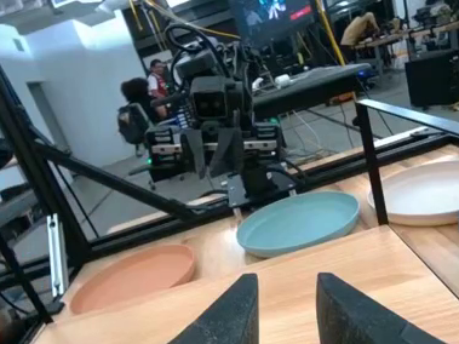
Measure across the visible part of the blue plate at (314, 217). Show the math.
Actual size ≈ 18.0 cm
Opposite edges: (237, 241), (358, 203)
Size in pixels = √((358 − 237)² + (241 − 203)²) = 127 px
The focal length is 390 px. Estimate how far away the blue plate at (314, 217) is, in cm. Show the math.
Distance from the camera = focal length × actual size / size in pixels = 390 × 18.0 / 127 = 55.3 cm
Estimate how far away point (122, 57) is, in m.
3.543
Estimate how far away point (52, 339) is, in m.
0.407
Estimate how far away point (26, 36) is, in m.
3.443
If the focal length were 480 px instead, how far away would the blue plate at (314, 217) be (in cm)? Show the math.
Distance from the camera = focal length × actual size / size in pixels = 480 × 18.0 / 127 = 68.0 cm
